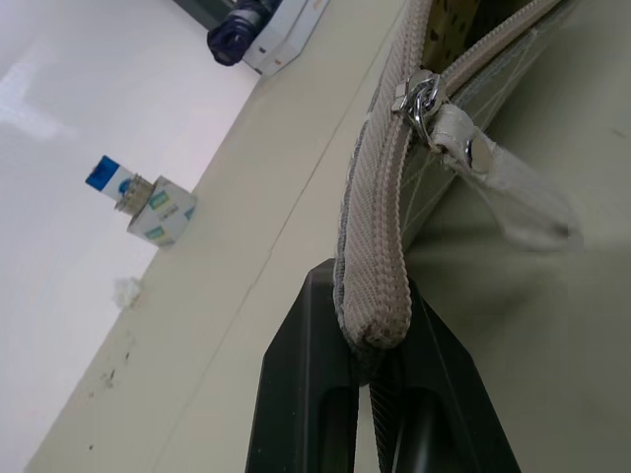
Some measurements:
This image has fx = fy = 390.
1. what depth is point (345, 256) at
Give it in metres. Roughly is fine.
I'd say 0.07 m.
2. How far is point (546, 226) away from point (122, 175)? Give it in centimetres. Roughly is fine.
The distance is about 50 cm.
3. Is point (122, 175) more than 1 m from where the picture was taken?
No.
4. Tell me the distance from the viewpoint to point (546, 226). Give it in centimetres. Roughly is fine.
It's about 10 cm away.
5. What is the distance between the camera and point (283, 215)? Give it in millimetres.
About 296 mm from the camera.
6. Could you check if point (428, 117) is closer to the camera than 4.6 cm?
No.
